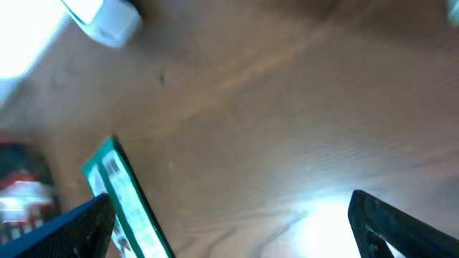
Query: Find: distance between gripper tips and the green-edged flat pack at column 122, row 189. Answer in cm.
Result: 40.5 centimeters
